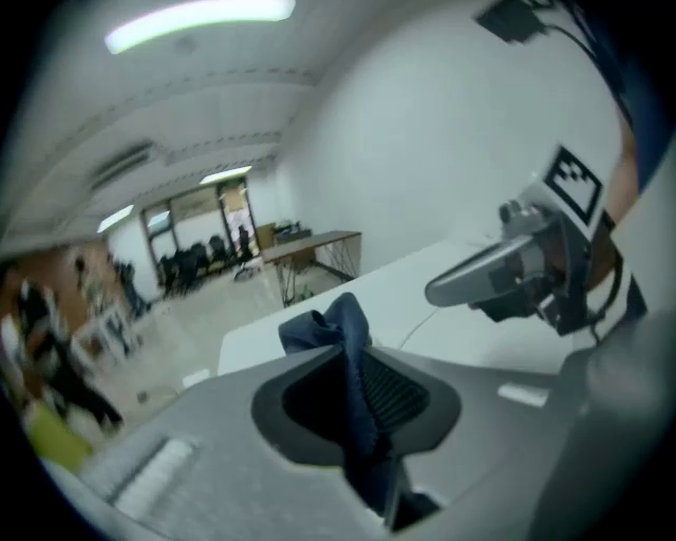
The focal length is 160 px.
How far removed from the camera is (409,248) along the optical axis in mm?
1181

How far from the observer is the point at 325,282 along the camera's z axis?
2284mm

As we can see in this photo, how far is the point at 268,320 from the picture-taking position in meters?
0.42

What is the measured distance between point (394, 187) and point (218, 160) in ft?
14.17

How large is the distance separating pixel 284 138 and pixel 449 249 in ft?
12.05

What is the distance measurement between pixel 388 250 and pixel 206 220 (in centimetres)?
459.8

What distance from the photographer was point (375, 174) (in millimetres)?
1220

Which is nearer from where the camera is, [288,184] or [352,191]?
[352,191]

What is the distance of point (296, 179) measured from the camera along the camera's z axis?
266.4cm

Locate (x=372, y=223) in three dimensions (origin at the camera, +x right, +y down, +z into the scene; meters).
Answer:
(0.255, -0.408, 1.444)

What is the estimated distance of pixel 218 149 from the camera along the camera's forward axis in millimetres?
2184

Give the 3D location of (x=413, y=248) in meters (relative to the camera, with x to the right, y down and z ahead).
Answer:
(0.519, -0.139, 1.147)

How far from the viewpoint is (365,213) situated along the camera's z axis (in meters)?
1.47

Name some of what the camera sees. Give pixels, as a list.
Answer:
- cloth (335, 331)

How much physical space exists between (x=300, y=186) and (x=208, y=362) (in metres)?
2.85

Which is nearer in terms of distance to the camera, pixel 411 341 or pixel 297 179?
pixel 411 341

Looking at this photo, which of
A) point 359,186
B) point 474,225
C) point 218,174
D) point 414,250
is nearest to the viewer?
point 474,225

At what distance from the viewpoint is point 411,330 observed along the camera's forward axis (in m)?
0.29
